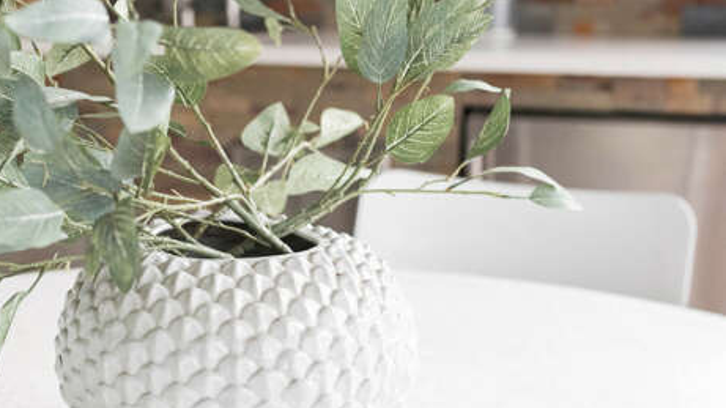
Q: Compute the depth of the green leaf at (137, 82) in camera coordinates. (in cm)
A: 98
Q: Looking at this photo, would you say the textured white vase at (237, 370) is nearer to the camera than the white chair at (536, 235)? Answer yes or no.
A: yes
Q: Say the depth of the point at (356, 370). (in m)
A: 1.17
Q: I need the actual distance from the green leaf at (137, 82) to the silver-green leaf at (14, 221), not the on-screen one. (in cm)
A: 12
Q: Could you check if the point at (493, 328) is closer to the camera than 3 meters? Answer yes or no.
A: yes
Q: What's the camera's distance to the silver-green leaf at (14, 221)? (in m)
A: 1.02
